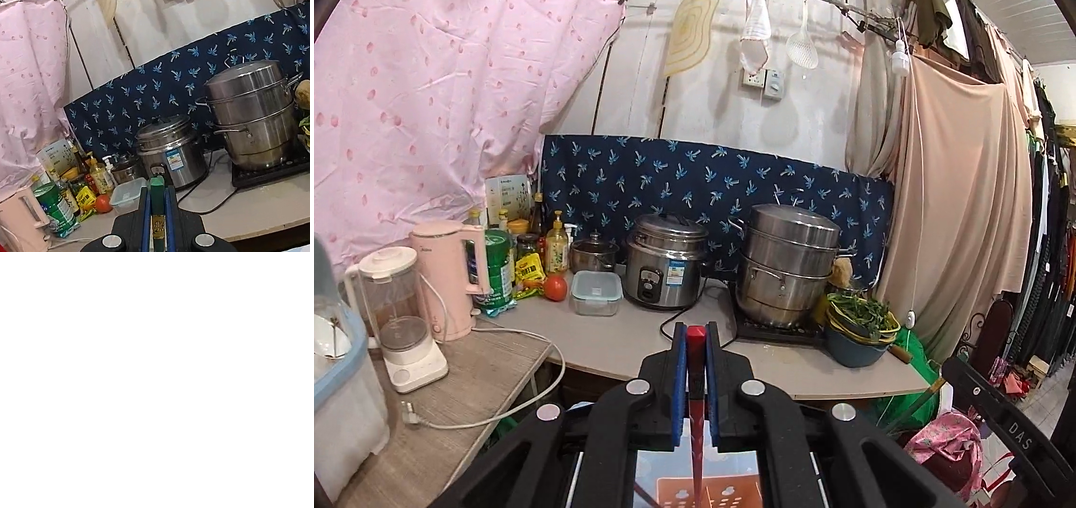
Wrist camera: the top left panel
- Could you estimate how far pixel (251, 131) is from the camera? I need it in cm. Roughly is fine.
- Around 65cm.
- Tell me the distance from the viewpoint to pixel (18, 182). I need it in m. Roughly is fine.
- It's 0.90m away.
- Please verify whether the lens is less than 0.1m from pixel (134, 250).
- Yep.
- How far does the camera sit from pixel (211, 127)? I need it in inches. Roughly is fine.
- It's 43in away.
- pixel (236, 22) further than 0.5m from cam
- Yep.
